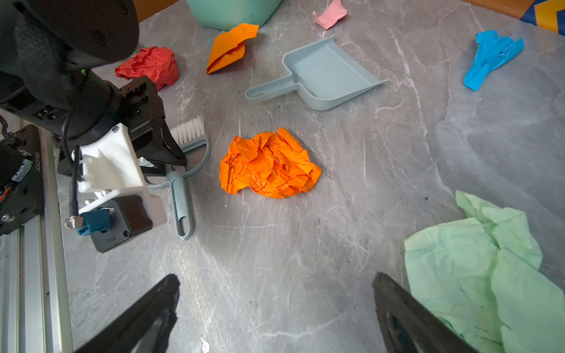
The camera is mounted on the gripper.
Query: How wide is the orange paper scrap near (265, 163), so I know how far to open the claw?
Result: 11.4 centimeters
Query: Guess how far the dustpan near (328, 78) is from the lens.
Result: 30.6 centimeters
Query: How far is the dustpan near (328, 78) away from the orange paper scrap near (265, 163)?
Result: 16.8 centimeters
